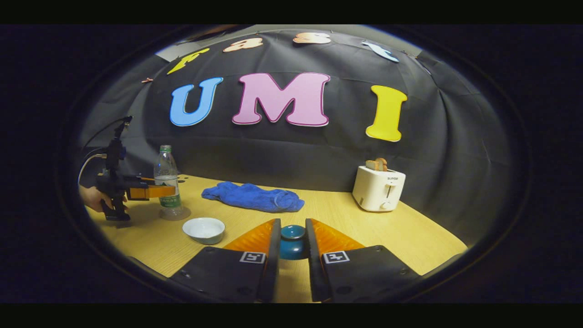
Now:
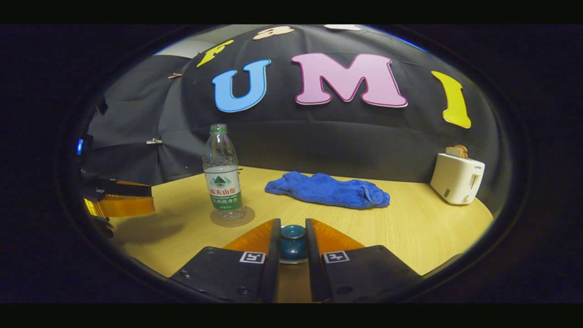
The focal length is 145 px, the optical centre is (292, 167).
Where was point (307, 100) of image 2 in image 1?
[240, 120]
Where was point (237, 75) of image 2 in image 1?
[192, 90]
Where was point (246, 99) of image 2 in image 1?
[194, 116]
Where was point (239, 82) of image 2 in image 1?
[192, 98]
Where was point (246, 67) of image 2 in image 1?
[201, 83]
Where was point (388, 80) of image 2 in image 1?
[316, 101]
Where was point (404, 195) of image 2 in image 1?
[319, 202]
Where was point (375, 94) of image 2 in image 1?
[299, 115]
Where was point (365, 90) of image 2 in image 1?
[291, 111]
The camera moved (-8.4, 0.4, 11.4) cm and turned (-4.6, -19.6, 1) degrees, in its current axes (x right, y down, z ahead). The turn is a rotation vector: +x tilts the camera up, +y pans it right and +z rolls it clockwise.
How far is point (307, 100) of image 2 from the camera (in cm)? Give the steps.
Match in image 1: (240, 120)
Lens distortion: too large to triangulate
Estimated depth ≈ 50.1 cm
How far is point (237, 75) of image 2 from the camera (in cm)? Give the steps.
Match in image 1: (192, 90)
Lens distortion: too large to triangulate
Estimated depth ≈ 54.8 cm
